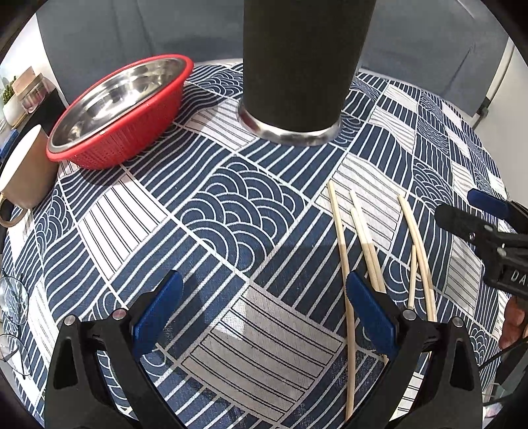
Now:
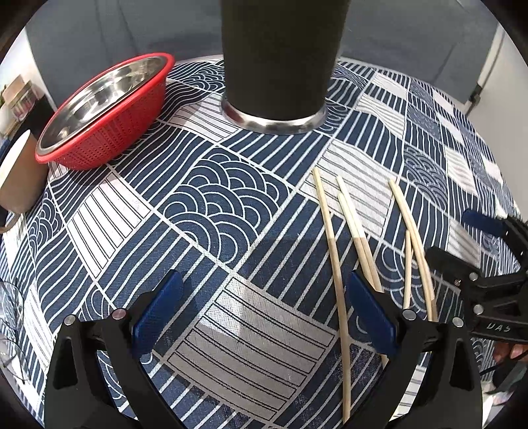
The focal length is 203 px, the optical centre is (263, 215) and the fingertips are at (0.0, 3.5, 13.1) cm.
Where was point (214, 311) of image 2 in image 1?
[230, 318]
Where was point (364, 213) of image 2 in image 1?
[375, 227]
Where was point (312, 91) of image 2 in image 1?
[329, 102]
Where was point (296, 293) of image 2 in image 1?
[309, 302]
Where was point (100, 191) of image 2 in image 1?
[113, 192]
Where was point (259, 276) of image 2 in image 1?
[275, 285]
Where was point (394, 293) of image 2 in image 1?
[398, 303]
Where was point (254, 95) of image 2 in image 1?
[272, 104]
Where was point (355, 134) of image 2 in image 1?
[368, 148]
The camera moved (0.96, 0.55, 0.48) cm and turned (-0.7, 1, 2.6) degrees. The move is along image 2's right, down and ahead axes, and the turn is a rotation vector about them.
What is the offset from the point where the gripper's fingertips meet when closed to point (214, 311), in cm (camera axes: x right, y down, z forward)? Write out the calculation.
Same point in image 1: (230, 318)
Lens distortion: too large to triangulate
Depth by eye ≈ 10.6 cm
Right of the camera ≈ -2.8 cm
Down from the camera ≈ 5.6 cm
Offset = (right, down, depth) - fingertips = (-2.8, 5.6, 10.6) - (0.0, 3.5, 13.1) = (-2.8, 2.1, -2.5) cm
Between the fingers? maybe
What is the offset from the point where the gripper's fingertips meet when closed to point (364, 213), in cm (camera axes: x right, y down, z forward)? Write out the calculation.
Same point in image 1: (375, 227)
Lens distortion: too large to triangulate
Depth by eye ≈ 14.1 cm
Right of the camera ≈ 7.7 cm
Down from the camera ≈ -0.1 cm
Offset = (right, down, depth) - fingertips = (7.7, -0.1, 14.1) - (0.0, 3.5, 13.1) = (7.7, -3.6, 1.0) cm
Between the fingers? no
